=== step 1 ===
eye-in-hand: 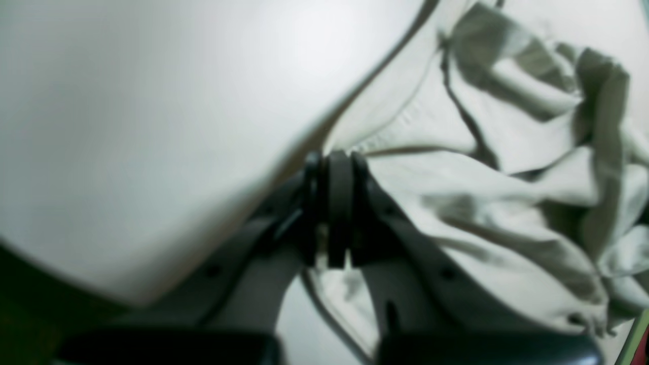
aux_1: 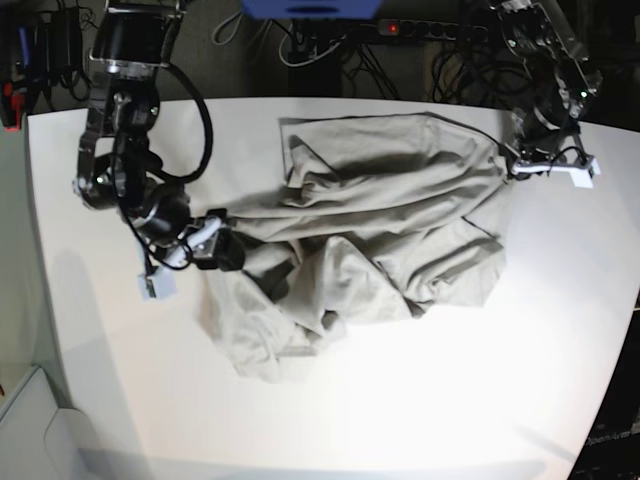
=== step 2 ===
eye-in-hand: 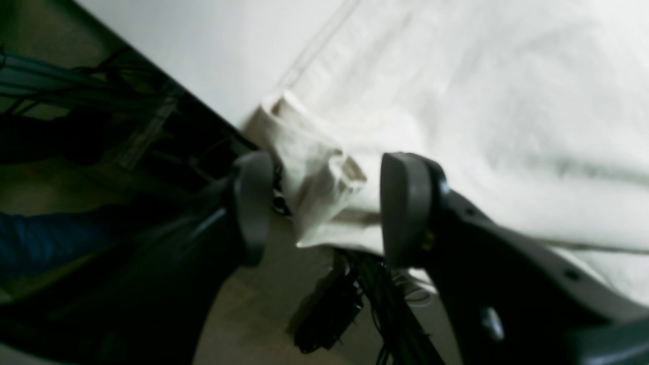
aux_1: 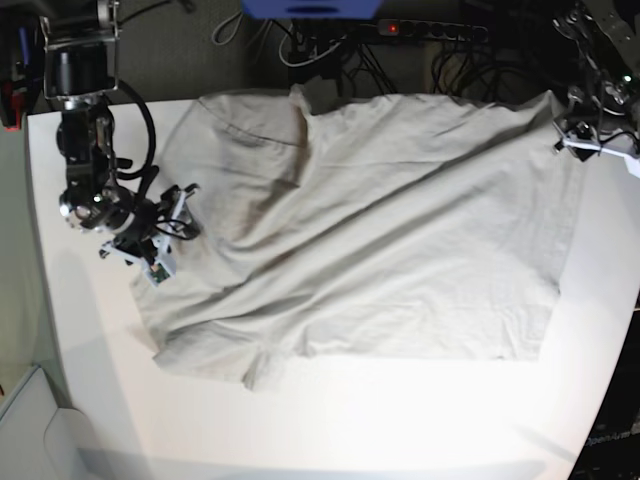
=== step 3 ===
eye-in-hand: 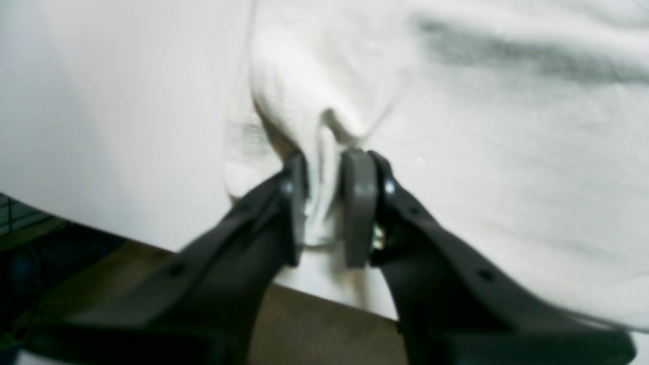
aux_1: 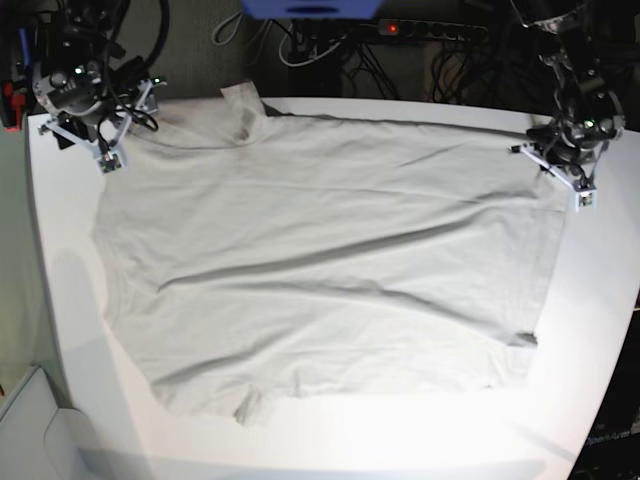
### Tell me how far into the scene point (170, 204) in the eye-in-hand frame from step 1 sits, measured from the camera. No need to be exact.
108 mm.

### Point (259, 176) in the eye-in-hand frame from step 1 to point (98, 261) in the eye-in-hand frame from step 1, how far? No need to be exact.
Around 66 mm.

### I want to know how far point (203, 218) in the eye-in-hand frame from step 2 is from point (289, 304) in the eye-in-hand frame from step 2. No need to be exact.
1121 mm

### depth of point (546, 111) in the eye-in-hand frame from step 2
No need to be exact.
Roughly 191 mm from the viewpoint.

